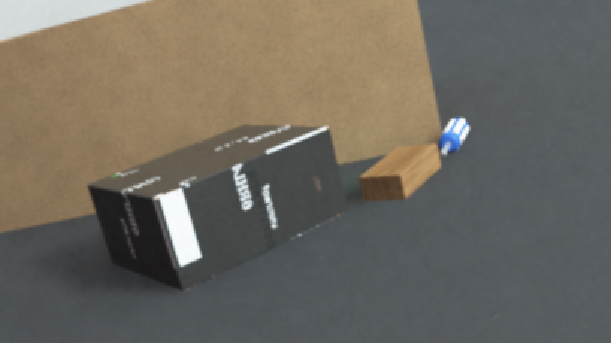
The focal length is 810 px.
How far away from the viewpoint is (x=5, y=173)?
3.137 ft

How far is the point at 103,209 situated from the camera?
28.29 inches

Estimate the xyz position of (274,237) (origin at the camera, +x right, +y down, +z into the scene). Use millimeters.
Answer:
(-27, 57, 692)

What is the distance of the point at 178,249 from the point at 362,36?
1.148 feet

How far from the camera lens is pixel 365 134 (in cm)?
89.9

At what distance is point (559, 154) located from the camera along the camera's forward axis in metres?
0.760

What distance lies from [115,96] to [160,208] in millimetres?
329

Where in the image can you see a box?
(218,202)

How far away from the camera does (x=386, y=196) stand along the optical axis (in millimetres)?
745

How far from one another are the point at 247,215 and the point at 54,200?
383 mm

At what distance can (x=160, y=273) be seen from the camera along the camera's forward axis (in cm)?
66.5

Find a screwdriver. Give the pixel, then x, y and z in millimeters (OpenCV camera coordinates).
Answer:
(453, 136), at (150, -35, 839)

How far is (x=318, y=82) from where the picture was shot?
88.8 cm

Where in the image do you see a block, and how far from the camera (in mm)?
[399, 173], 735 mm

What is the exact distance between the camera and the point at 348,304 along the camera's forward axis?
0.548 meters

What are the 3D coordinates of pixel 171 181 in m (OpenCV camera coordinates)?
(-0.112, 0.008, 0.664)

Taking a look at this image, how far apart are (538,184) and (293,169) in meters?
0.206
